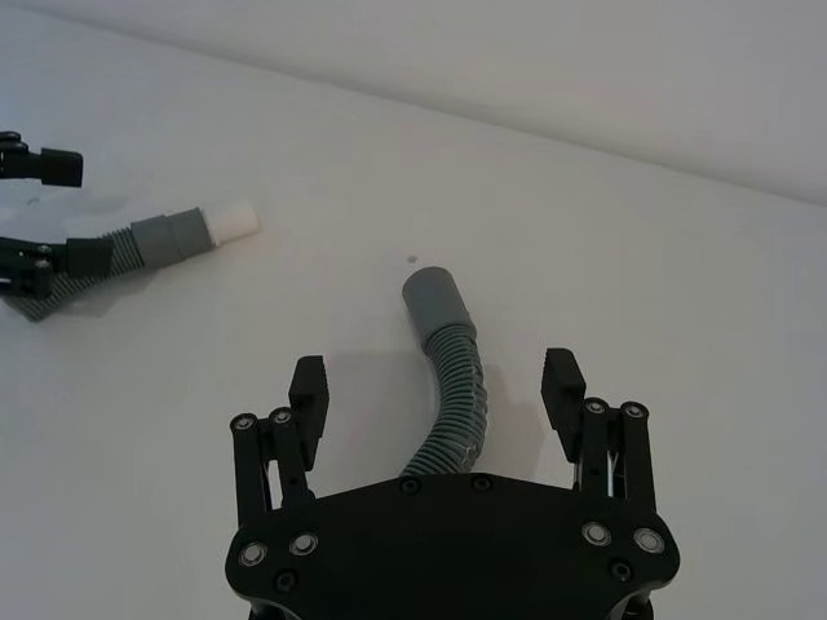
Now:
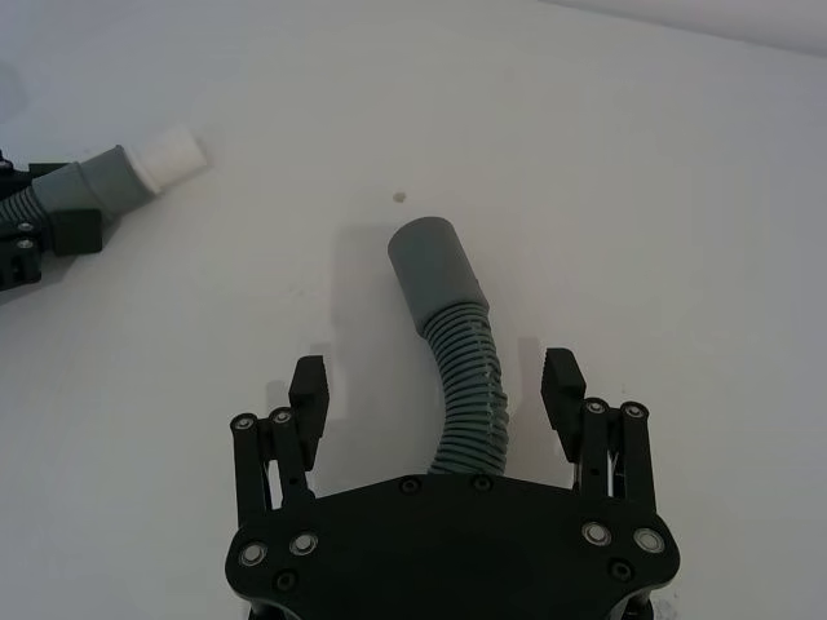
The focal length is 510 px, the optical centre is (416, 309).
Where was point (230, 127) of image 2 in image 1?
[280, 203]
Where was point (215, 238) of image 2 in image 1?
[261, 280]
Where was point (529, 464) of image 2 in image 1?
[497, 461]
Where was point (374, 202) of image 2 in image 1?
[387, 264]
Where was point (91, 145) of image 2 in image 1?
[169, 207]
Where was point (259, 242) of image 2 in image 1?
[296, 285]
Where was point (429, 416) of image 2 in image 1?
[421, 421]
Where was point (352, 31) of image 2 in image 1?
[379, 144]
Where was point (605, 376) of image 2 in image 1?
hidden
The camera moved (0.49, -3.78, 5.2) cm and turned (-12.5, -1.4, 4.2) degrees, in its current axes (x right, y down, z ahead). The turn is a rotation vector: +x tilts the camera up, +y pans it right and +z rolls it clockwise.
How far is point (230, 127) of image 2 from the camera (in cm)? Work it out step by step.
Same point in image 1: (280, 203)
Lens distortion: small
Corrected for the turn = (280, 203) rotated by (12.5, 1.4, -4.2) degrees = (272, 92)
Shift in x = 272 - 230 = 42 px
Pixels from centre = 272 - 416 = -144 px
Depth = (focal length * move right - pixels from centre * move ahead) / shift = (510 * 0.49 - (-144) * 5.2) / 42 = (249.9 - (-748.8)) / 42 = 998.7 / 42 = 23.8 cm
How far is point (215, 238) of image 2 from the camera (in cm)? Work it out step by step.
Same point in image 1: (261, 280)
Lens distortion: small
Corrected for the turn = (261, 280) rotated by (12.5, 1.4, -4.2) degrees = (264, 177)
Shift in y = 177 - 238 = -61 px
Pixels from centre = 177 - 309 = -132 px
Depth = (focal length * move down - pixels from centre * move ahead) / shift = (510 * (-3.78) - (-132) * 5.2) / (-61) = (-1927.8 - (-686.4)) / (-61) = -1241.4 / (-61) = 20.4 cm
